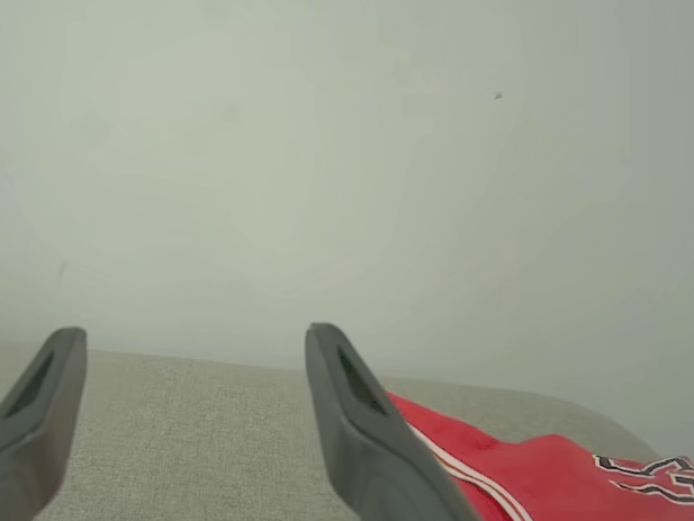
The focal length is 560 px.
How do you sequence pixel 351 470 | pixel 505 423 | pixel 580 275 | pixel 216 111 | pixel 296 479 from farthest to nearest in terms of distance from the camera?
pixel 580 275 > pixel 216 111 > pixel 505 423 > pixel 296 479 > pixel 351 470

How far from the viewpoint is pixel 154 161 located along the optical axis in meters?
0.477

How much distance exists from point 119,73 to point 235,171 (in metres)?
0.127

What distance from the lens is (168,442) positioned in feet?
0.968

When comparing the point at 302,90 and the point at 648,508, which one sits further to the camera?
the point at 302,90

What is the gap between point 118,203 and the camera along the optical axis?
48.2 centimetres

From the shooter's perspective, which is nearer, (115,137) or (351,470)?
(351,470)

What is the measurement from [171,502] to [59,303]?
32.9 centimetres

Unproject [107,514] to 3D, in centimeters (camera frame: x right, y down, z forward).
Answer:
(-11.2, 12.2, 23.5)

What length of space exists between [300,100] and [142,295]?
0.231 metres

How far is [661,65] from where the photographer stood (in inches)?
20.27

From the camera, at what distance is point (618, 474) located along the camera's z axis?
1.055 ft

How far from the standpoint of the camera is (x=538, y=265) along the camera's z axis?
55.8 cm

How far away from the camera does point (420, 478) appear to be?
0.253 feet

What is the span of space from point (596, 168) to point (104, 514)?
0.481 meters

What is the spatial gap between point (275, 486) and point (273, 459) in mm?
23

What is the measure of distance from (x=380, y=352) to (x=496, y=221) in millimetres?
161

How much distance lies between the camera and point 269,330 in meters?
0.543

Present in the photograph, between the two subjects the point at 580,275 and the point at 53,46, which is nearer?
the point at 53,46

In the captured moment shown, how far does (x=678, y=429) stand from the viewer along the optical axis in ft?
2.086

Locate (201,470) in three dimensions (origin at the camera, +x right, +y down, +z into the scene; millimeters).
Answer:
(-77, 114, 280)

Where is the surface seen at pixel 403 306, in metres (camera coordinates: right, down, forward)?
(0.052, 0.045, 0.554)

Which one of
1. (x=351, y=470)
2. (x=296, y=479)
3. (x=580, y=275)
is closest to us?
(x=351, y=470)
